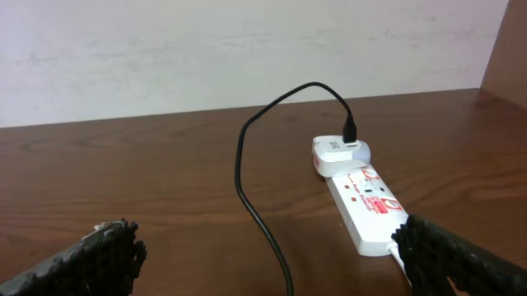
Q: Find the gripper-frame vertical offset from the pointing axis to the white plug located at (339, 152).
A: 7.7 cm down
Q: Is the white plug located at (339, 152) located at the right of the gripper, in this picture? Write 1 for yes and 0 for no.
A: 1
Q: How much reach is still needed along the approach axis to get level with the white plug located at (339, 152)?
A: approx. 23.5 cm
